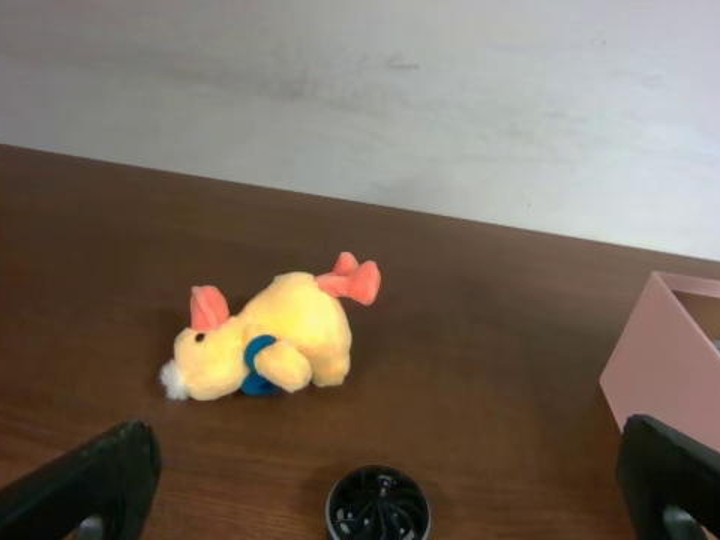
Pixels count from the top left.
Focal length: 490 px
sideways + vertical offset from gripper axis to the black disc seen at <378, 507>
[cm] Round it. The in-plane displacement from the gripper axis to the black disc seen at <378, 507> amounts to 1 centimeter to the left and 14 centimeters down.
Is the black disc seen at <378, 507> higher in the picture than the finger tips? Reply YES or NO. NO.
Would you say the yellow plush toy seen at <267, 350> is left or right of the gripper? left
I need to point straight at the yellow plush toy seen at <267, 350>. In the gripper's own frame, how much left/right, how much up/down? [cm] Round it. Move the gripper 8 centimeters to the left and 10 centimeters down.
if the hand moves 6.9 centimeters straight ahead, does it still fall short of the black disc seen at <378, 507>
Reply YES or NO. YES
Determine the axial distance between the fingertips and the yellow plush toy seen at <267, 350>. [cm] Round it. 18 centimeters more.
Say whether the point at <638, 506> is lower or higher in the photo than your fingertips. The point at <638, 506> is lower in the photo.
